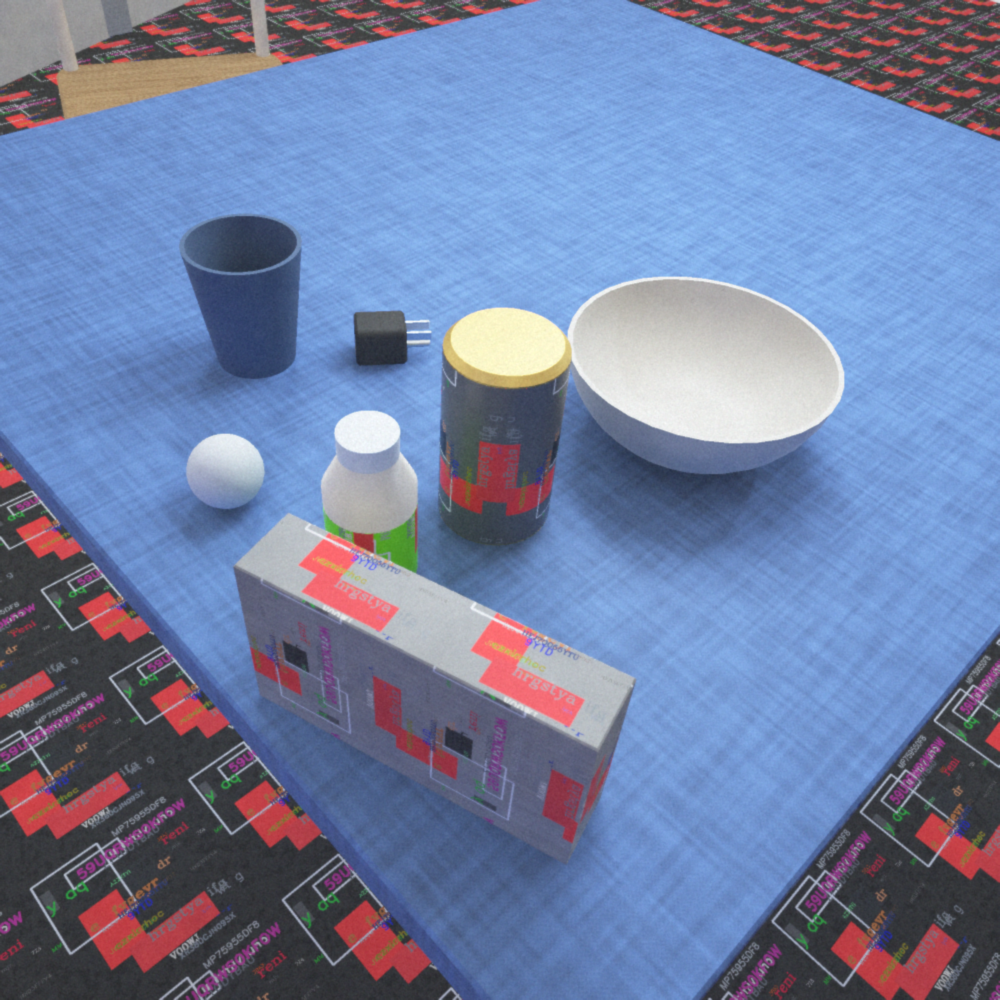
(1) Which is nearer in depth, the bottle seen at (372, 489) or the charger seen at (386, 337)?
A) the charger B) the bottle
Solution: B
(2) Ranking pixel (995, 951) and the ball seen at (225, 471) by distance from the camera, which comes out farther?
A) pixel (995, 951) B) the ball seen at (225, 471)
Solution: A
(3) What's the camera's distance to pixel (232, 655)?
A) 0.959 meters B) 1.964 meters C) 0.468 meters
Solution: C
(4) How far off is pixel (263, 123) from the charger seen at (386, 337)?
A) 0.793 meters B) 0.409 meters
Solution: B
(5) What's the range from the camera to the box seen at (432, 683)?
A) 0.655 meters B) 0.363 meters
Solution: B
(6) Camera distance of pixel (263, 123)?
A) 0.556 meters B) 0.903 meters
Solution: B
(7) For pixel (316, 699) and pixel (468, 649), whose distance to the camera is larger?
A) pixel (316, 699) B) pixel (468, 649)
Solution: A
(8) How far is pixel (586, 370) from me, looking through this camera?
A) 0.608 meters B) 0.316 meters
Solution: A
